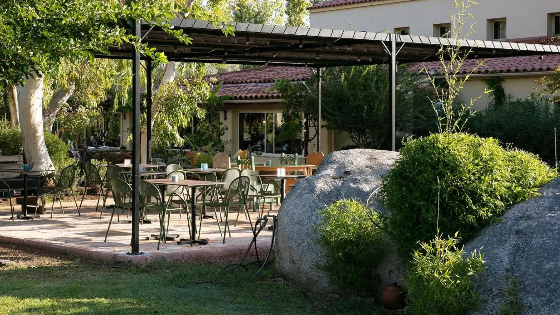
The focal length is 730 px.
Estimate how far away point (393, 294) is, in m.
6.27
